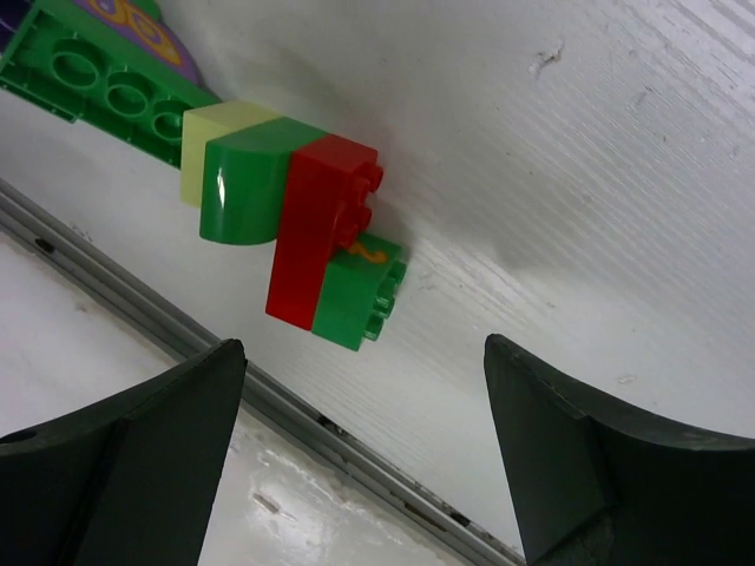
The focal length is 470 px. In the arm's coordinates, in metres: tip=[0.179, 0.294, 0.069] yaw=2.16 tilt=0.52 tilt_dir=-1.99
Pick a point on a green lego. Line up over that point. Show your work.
Green lego: at (366, 274)
Where the gripper would land: (383, 313)
Error right in the image ≈ -0.004 m
Error up in the image ≈ 0.019 m
Image right, in the arm's axes = (cos(yaw), sin(yaw)) = (cos(2.16), sin(2.16)) = (-0.556, 0.831)
Image up, in the arm's axes = (-sin(yaw), cos(yaw)) = (-0.831, -0.556)
Move = error right × image right + error up × image up = -0.004 × (-0.556, 0.831) + 0.019 × (-0.831, -0.556) = (-0.014, -0.014) m
Goal = tip + move = (0.179, 0.294) + (-0.014, -0.014) = (0.165, 0.280) m
Length of the move = √((-0.014)² + (-0.014)²) = 0.01980 m
Already lined up (within 0.02 m)? 0.01980 < 0.02, so yes
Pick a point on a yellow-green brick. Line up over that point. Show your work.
Yellow-green brick: at (216, 120)
Where the gripper would land: (383, 313)
Error right in the image ≈ -0.052 m
Error up in the image ≈ 0.067 m
Image right, in the arm's axes = (cos(yaw), sin(yaw)) = (cos(2.16), sin(2.16)) = (-0.556, 0.831)
Image up, in the arm's axes = (-sin(yaw), cos(yaw)) = (-0.831, -0.556)
Move = error right × image right + error up × image up = -0.052 × (-0.556, 0.831) + 0.067 × (-0.831, -0.556) = (-0.027, -0.080) m
Goal = tip + move = (0.179, 0.294) + (-0.027, -0.080) = (0.152, 0.214) m
Length of the move = √((-0.027)² + (-0.080)²) = 0.084 m
Already lined up (within 0.02 m)? 0.084 ≥ 0.02, so no
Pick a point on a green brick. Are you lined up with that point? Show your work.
Green brick: at (66, 64)
Where the gripper would land: (383, 313)
Error right in the image ≈ -0.099 m
Error up in the image ≈ 0.084 m
Image right, in the arm's axes = (cos(yaw), sin(yaw)) = (cos(2.16), sin(2.16)) = (-0.556, 0.831)
Image up, in the arm's axes = (-sin(yaw), cos(yaw)) = (-0.831, -0.556)
Move = error right × image right + error up × image up = -0.099 × (-0.556, 0.831) + 0.084 × (-0.831, -0.556) = (-0.015, -0.129) m
Goal = tip + move = (0.179, 0.294) + (-0.015, -0.129) = (0.164, 0.165) m
Length of the move = √((-0.015)² + (-0.129)²) = 0.130 m
Lined up (within 0.02 m)? 0.130 ≥ 0.02, so no
